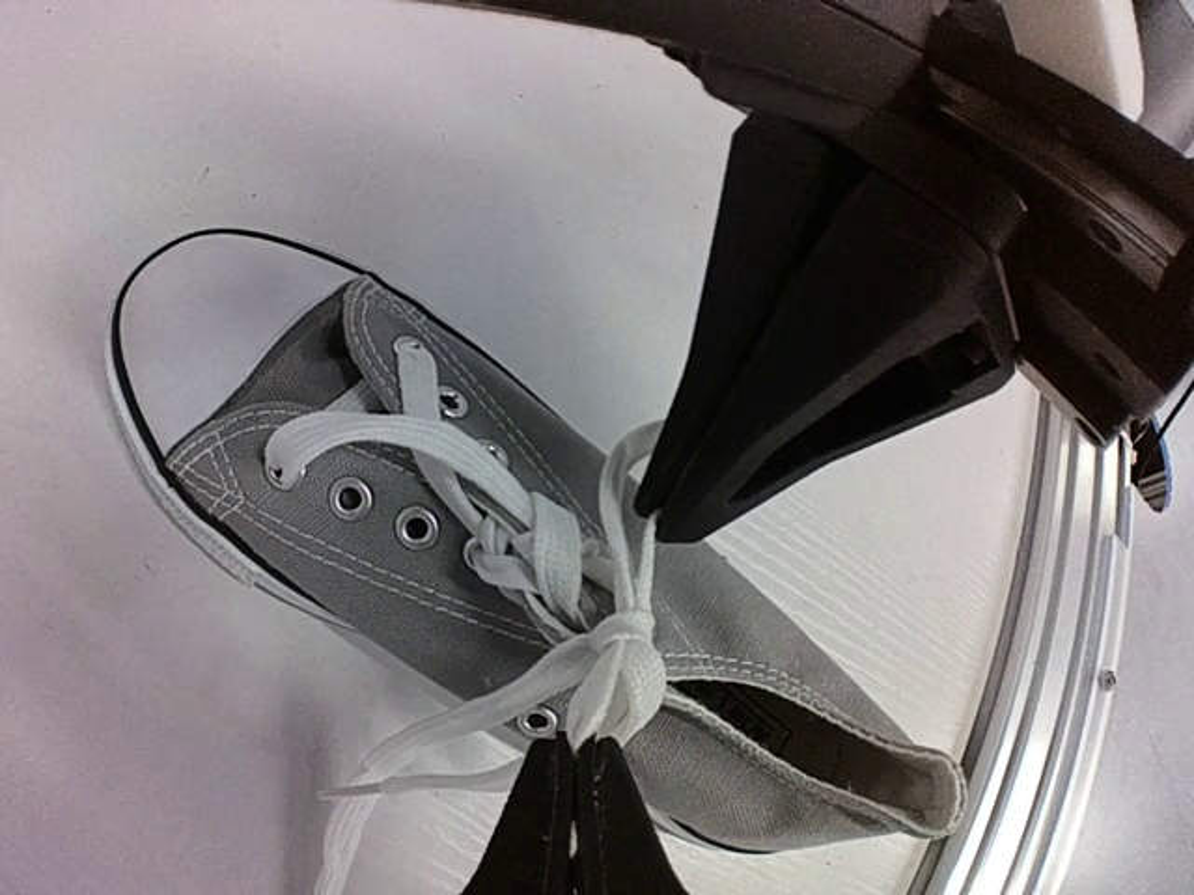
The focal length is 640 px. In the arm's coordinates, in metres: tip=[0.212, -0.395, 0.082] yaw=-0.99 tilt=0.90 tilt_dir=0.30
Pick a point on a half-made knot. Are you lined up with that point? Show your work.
Half-made knot: pixel (629, 625)
Going straight down, the gripper lands at: (489, 728)
Error right in the image ≈ 0.010 m
Error up in the image ≈ 0.023 m
Image right, in the arm's axes = (cos(yaw), sin(yaw)) = (cos(-0.99), sin(-0.99)) = (0.549, -0.836)
Image up, in the arm's axes = (-sin(yaw), cos(yaw)) = (0.836, 0.549)
Move = error right × image right + error up × image up = 0.010 × (0.549, -0.836) + 0.023 × (0.836, 0.549) = (0.025, 0.004) m
Target = tip + move = (0.212, -0.395) + (0.025, 0.004) = (0.237, -0.391) m
Length of the move = √(0.025² + 0.004²) = 0.025 m
Lined up (within 0.02 m)? 0.025 ≥ 0.02, so no
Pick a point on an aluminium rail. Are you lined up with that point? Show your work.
Aluminium rail: pixel (1047, 651)
Going straight down, the gripper lands at: (489, 728)
Error right in the image ≈ 0.249 m
Error up in the image ≈ 0.009 m
Image right, in the arm's axes = (cos(yaw), sin(yaw)) = (cos(-0.99), sin(-0.99)) = (0.549, -0.836)
Image up, in the arm's axes = (-sin(yaw), cos(yaw)) = (0.836, 0.549)
Move = error right × image right + error up × image up = 0.249 × (0.549, -0.836) + 0.009 × (0.836, 0.549) = (0.144, -0.203) m
Target = tip + move = (0.212, -0.395) + (0.144, -0.203) = (0.356, -0.598) m
Length of the move = √(0.144² + (-0.203)²) = 0.249 m
Lined up (within 0.02 m)? 0.249 ≥ 0.02, so no
